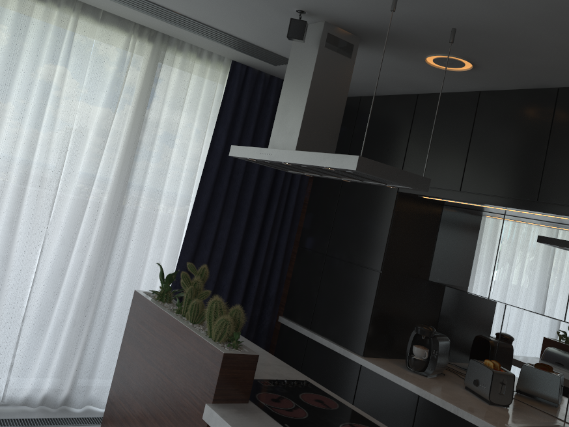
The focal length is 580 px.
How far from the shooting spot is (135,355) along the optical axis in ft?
10.1

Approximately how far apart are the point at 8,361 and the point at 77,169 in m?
1.24

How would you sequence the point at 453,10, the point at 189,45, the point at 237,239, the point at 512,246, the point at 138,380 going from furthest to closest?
the point at 237,239 > the point at 189,45 > the point at 512,246 > the point at 138,380 > the point at 453,10

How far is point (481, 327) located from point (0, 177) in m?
3.22

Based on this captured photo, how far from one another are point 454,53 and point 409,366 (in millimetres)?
2032

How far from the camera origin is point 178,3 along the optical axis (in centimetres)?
306

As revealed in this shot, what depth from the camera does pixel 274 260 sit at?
4633mm

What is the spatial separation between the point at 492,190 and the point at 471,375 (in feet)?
3.77

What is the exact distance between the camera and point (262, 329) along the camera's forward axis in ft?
15.2

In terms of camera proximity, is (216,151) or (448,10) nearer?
(448,10)

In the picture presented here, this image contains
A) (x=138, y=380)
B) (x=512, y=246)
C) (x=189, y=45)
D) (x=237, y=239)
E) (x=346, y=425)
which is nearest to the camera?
(x=346, y=425)

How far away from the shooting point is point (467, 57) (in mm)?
2900

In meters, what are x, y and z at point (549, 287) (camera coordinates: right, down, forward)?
(1.54, 0.43, 3.44)

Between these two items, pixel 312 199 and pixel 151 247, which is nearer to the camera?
pixel 151 247

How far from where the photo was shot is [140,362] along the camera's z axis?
300 cm

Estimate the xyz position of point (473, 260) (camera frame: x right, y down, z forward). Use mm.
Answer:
(1251, 303, 3874)

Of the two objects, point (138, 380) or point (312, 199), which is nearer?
point (138, 380)

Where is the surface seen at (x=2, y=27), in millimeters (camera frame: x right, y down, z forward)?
(-1685, -1108, 3326)

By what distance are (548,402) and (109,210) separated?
117 inches

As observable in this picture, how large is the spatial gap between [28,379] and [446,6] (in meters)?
3.25

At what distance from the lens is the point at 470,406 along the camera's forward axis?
3300 millimetres

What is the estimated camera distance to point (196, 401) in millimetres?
2506

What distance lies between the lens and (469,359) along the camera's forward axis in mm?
4011
